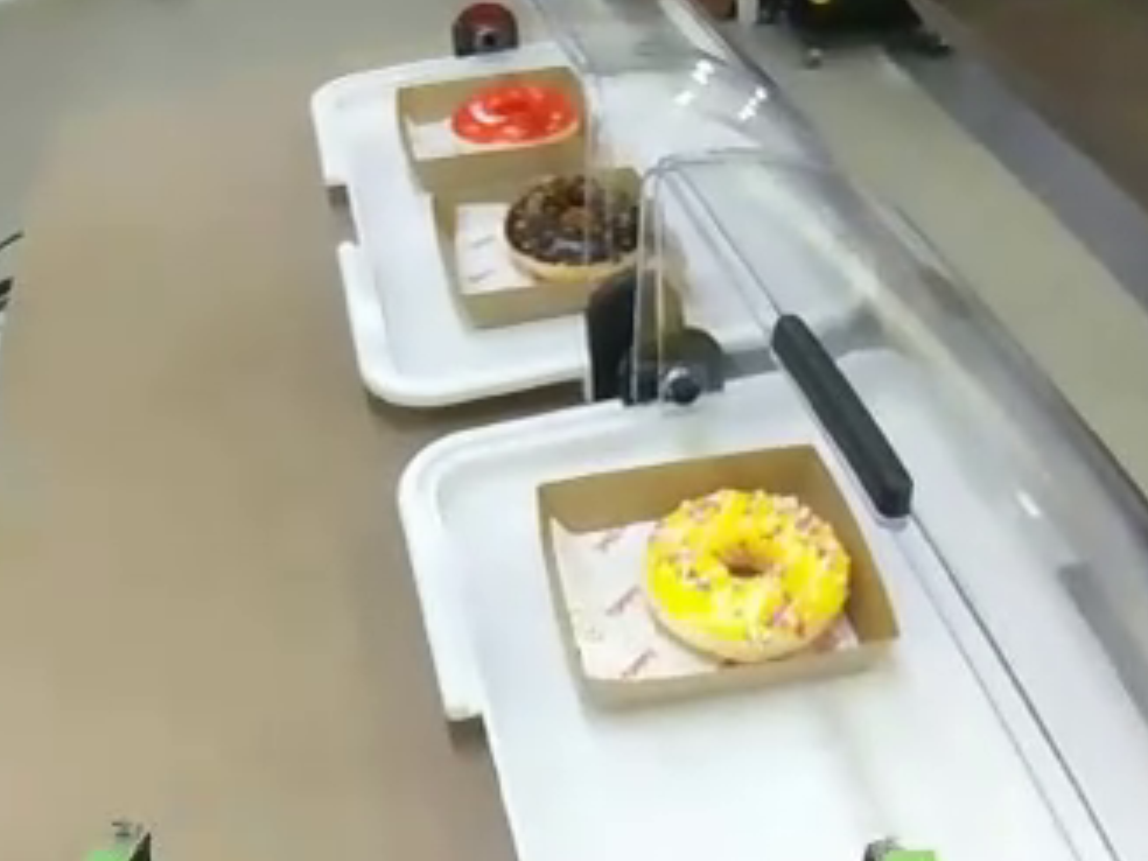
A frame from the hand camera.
width across the cardboard box at (579, 505): 6 in
the yellow donut at (743, 565) real width: 4 in
